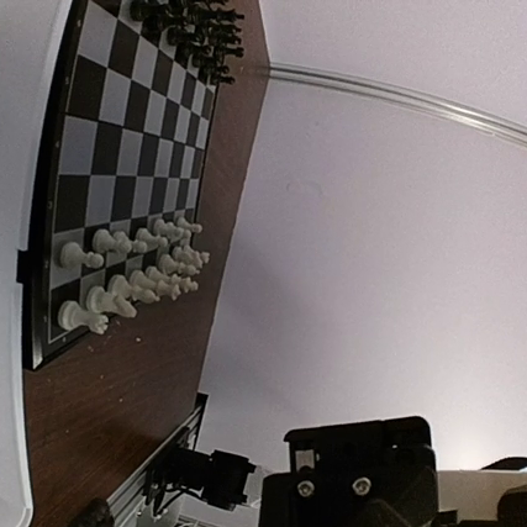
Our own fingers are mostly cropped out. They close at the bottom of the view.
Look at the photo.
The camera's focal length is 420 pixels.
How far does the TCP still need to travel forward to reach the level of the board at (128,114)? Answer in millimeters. approx. 213 millimeters
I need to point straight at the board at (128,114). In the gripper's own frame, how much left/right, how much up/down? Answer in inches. left by 2.9 inches, up by 4.0 inches
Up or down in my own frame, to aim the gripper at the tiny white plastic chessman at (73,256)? up
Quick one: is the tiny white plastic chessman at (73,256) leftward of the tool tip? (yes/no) yes
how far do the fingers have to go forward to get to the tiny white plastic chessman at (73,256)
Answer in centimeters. approx. 15.1 centimeters
